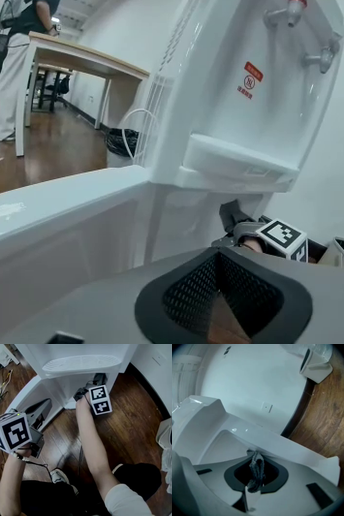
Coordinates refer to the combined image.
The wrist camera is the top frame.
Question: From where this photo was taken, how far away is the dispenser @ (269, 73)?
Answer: Somewhere near 15 centimetres.

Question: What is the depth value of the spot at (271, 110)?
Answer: 18 centimetres, roughly.

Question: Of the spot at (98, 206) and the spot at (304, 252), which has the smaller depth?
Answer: The spot at (98, 206), I think.

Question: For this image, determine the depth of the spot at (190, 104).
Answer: Close to 13 centimetres.

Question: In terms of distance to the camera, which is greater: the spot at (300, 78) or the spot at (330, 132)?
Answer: Farther: the spot at (330, 132)

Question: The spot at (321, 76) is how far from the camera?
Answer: It's 15 centimetres away.

